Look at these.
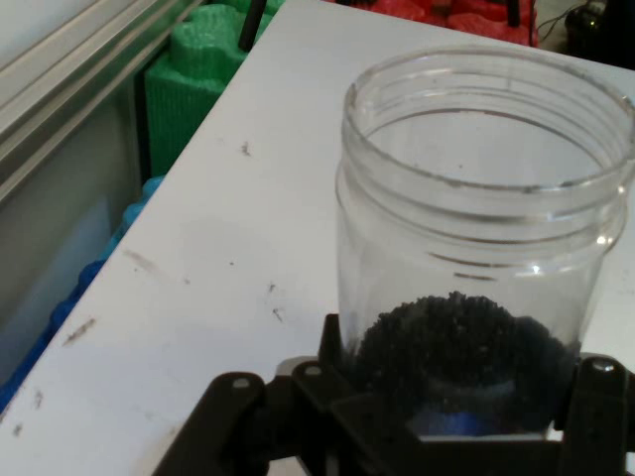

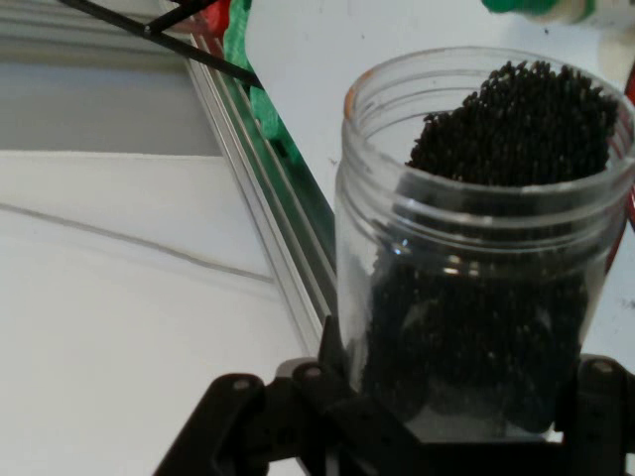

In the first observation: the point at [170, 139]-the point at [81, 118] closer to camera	the point at [81, 118]
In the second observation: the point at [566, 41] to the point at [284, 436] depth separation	22.9cm
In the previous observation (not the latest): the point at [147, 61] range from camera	65.0cm
